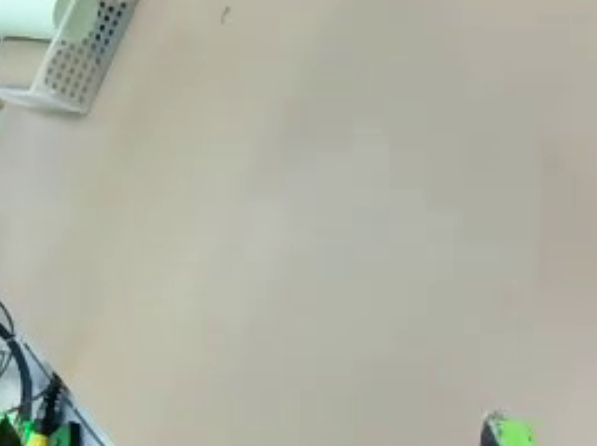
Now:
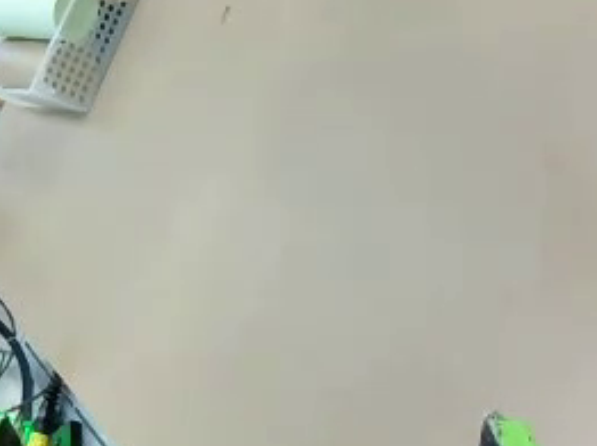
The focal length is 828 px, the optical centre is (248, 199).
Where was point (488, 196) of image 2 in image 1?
[488, 198]
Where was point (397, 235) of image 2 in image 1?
[397, 237]
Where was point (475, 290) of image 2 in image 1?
[474, 291]
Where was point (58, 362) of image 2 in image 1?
[57, 364]
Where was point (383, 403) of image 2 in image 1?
[383, 405]
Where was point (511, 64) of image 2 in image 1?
[511, 66]
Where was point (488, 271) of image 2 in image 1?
[488, 273]
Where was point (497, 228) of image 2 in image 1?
[497, 230]
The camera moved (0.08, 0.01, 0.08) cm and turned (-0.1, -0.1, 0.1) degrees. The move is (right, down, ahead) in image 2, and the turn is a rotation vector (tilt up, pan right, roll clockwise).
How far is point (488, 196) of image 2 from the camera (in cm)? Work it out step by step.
In image 1: (488, 198)
Lens distortion: too large to triangulate
Estimated depth ≈ 40.3 cm
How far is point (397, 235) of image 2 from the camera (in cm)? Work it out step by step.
In image 1: (397, 237)
Lens distortion: small
Corrected for the turn = (397, 237) rotated by (0.1, 0.1, -0.1) degrees = (399, 235)
Disparity in x = 399 − 397 = 2 px, too small to triangulate
Estimated depth ≈ 44.6 cm
